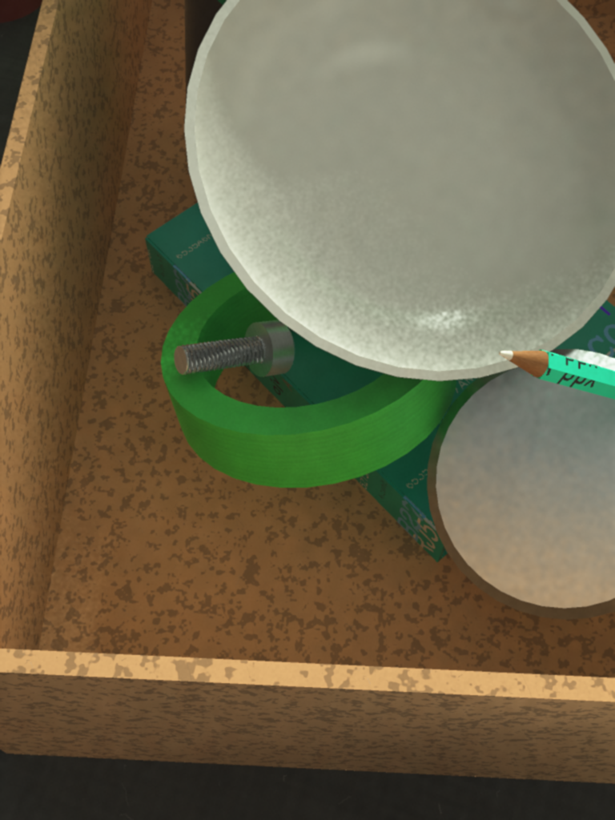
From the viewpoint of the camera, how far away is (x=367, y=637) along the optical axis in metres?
0.357

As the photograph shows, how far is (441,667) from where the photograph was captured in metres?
0.352

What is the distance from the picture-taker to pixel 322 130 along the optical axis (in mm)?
336

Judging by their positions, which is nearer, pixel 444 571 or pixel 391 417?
pixel 391 417

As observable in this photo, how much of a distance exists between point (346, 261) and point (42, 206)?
4.09 inches

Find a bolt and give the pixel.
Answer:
(252, 350)

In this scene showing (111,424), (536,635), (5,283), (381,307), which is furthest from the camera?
(111,424)

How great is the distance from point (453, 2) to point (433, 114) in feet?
0.122

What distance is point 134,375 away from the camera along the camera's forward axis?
40.8 cm

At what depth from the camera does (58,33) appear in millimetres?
344

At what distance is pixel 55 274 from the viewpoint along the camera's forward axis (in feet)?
1.162

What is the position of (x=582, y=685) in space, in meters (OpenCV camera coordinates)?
(0.065, 0.065, 0.233)

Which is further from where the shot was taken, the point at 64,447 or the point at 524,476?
the point at 64,447

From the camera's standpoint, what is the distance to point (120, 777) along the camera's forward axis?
1.104 ft

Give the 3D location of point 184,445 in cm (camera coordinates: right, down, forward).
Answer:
(-4.8, 1.4, 39.3)

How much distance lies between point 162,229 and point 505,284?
15.2 centimetres

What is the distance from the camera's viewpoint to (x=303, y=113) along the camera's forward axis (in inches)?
13.23

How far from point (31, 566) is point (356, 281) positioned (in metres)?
0.147
